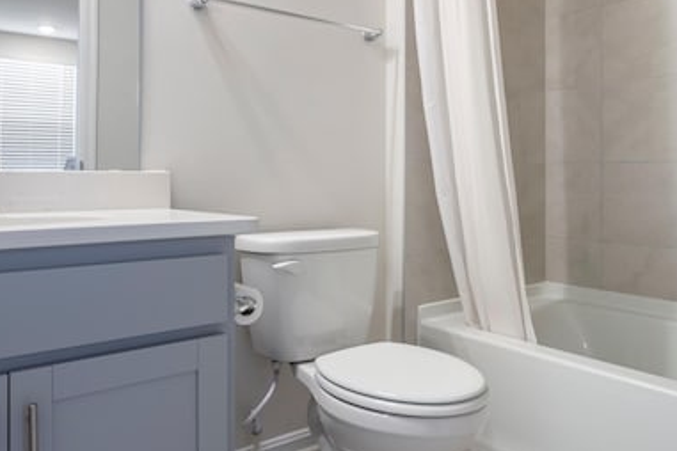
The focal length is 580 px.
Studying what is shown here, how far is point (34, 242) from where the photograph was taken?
0.99 metres

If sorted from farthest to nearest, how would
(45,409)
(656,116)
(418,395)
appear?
(656,116), (418,395), (45,409)

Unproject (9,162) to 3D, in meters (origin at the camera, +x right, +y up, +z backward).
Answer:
(-0.82, 0.16, -1.53)

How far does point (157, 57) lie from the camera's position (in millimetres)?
1686

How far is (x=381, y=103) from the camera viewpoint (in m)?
2.14

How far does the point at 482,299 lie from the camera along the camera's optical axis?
196 cm

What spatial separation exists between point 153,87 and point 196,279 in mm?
753

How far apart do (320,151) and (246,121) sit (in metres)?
0.29

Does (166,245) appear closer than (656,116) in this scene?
Yes

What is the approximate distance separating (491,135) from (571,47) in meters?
0.93

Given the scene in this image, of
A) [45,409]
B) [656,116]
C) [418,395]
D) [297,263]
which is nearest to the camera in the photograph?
[45,409]

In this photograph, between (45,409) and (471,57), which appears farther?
(471,57)

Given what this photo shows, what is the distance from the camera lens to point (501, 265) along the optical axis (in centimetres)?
187

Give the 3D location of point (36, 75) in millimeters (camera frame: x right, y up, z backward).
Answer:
(-784, 397, -1573)

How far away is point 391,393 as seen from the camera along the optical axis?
1.30 metres

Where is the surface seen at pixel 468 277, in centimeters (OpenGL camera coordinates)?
(46, -18, -200)

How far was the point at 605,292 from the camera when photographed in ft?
7.67

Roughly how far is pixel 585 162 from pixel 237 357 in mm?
1611

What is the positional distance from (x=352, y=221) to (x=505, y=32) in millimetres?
1061

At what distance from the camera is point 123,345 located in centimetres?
112

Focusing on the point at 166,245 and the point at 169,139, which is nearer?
the point at 166,245

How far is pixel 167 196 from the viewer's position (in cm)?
169

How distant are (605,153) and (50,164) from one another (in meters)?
2.00
